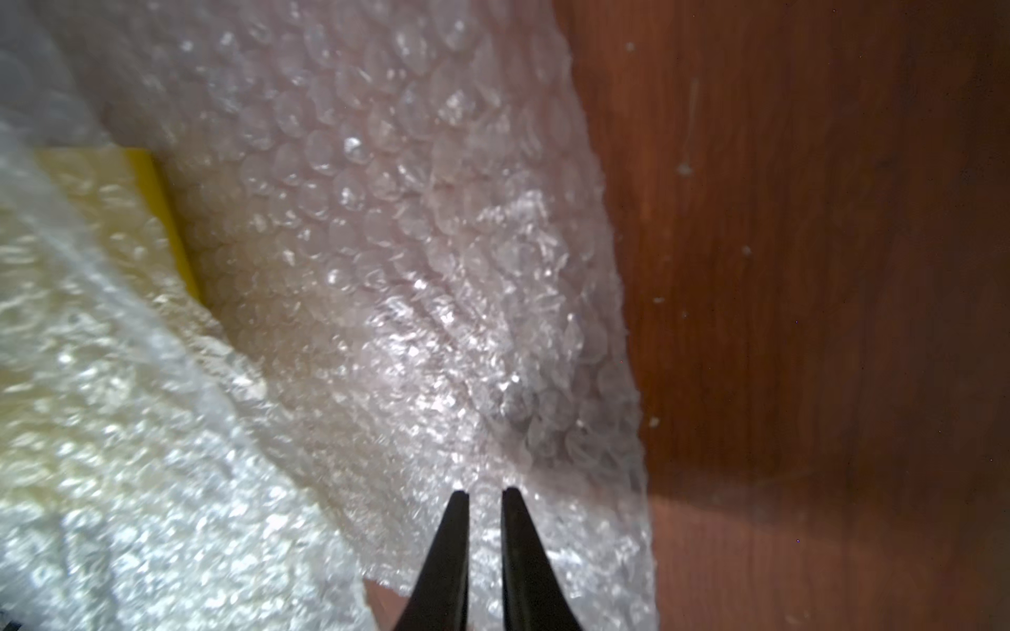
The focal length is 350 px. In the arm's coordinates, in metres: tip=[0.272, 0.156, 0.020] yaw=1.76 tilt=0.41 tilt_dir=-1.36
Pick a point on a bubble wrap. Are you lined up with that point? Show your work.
Bubble wrap: at (366, 136)
Spot straight below the gripper: (503, 482)
Error right in the image ≈ -0.033 m
Error up in the image ≈ 0.085 m
Image right, in the arm's axes = (cos(yaw), sin(yaw)) = (cos(1.76), sin(1.76)) = (-0.188, 0.982)
Image up, in the arm's axes = (-sin(yaw), cos(yaw)) = (-0.982, -0.188)
Move = error right × image right + error up × image up = -0.033 × (-0.188, 0.982) + 0.085 × (-0.982, -0.188) = (-0.077, -0.048) m
Goal = tip + move = (0.272, 0.156) + (-0.077, -0.048) = (0.195, 0.108) m
Length of the move = √((-0.077)² + (-0.048)²) = 0.091 m
Lined up (within 0.02 m)? 0.091 ≥ 0.02, so no
